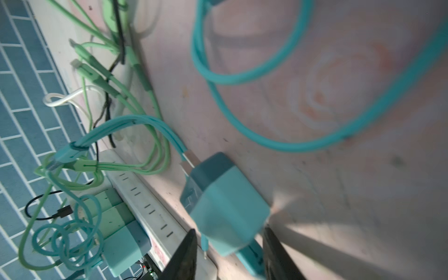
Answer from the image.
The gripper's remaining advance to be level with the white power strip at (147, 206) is 9.5 centimetres.
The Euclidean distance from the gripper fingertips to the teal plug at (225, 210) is 2.4 centimetres.
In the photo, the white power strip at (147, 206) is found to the left of the gripper.
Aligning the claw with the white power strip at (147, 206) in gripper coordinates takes 10.6 centimetres to the left and 7.6 centimetres down.
